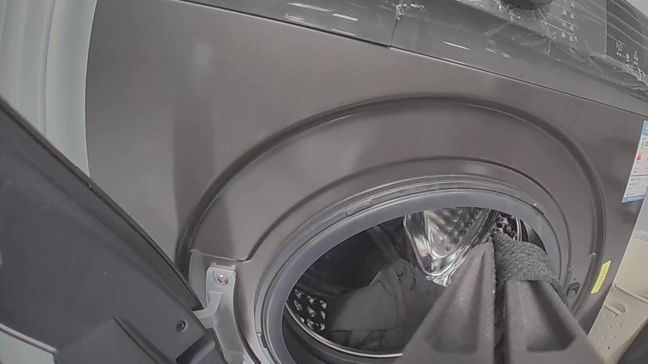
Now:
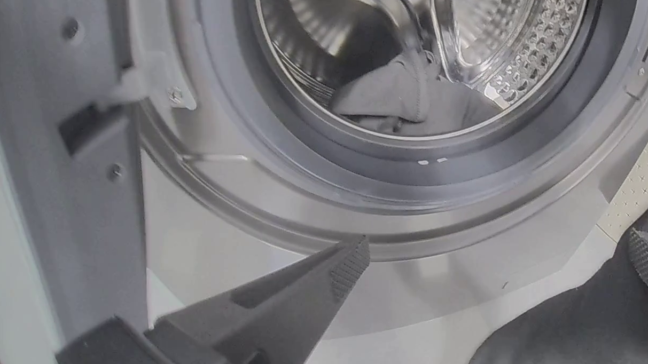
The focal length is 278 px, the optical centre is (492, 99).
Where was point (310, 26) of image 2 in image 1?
hidden
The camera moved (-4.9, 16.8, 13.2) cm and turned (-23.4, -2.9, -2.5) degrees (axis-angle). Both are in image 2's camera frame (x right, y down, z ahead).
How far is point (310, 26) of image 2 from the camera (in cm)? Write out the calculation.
In image 1: hidden, so can't triangulate
Estimated depth: about 37.9 cm
